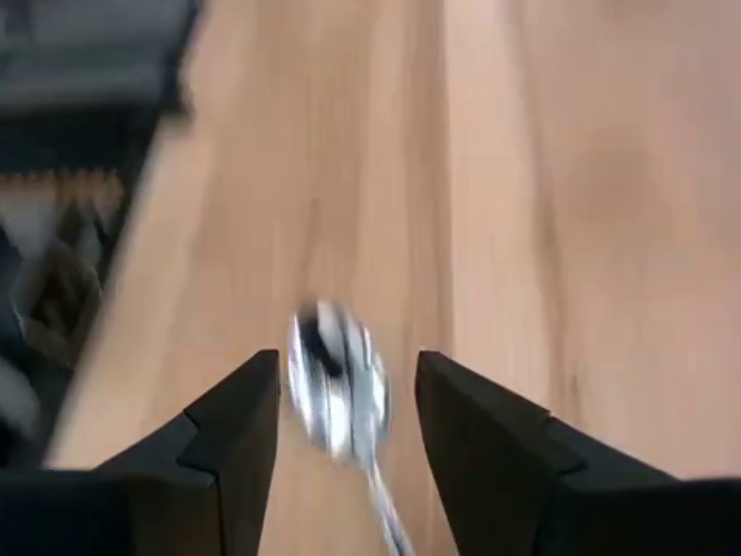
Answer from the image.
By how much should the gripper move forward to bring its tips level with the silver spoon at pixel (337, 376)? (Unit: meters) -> 0.079
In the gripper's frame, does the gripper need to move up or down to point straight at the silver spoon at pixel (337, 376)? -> down
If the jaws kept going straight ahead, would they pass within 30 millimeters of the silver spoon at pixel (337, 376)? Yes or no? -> No.
